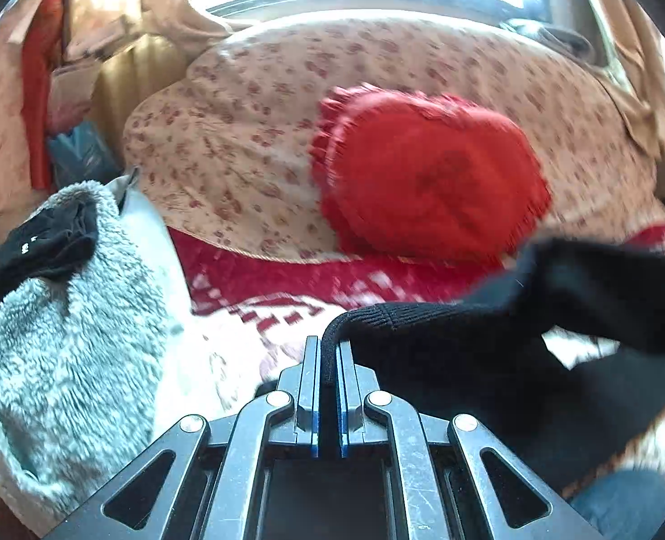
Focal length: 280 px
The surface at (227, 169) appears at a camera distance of 52 cm.
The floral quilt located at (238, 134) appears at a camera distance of 53 cm.
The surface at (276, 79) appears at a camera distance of 49 cm.
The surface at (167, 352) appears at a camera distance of 26 cm.
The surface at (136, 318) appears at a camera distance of 25 cm.
